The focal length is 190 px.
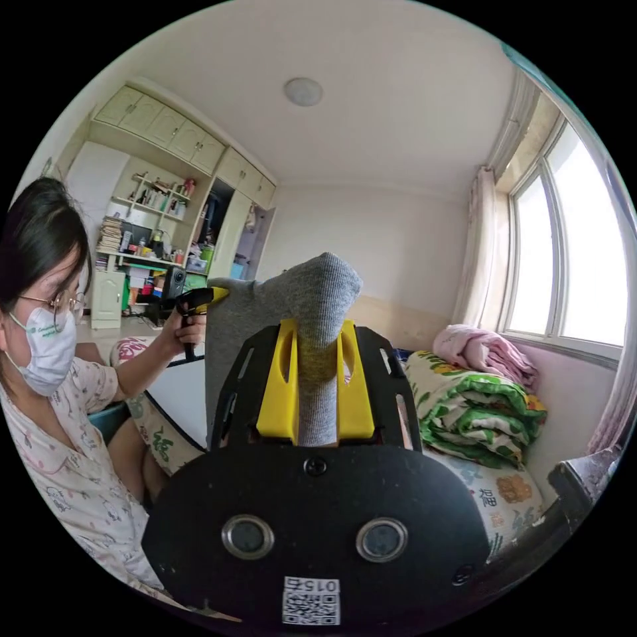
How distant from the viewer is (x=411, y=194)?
3.407 meters

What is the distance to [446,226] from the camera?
10.379 feet

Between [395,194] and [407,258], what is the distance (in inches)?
65.53

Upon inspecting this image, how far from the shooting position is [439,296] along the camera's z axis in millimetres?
3299

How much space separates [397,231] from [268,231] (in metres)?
3.331

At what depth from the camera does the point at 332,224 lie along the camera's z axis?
161.20 inches

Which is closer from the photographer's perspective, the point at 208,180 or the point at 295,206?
the point at 208,180

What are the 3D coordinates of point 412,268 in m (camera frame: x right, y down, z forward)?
(1.931, -1.115, 3.483)

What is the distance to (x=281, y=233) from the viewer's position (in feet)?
14.999

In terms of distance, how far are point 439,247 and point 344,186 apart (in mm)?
2745

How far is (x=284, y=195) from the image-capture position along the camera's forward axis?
14.895 feet

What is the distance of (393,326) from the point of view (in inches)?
141.64

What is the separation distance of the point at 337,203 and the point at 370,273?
1.998m

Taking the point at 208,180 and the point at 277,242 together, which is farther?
the point at 277,242

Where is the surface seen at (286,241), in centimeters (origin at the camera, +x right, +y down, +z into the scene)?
(-83.9, -210.1, 452.0)

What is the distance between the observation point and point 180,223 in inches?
132.54

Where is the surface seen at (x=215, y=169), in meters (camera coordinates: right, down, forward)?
(-2.389, -3.502, 3.006)

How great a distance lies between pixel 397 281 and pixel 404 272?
0.243 metres

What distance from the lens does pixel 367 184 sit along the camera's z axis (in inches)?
147.76

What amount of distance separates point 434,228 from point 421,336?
2350mm
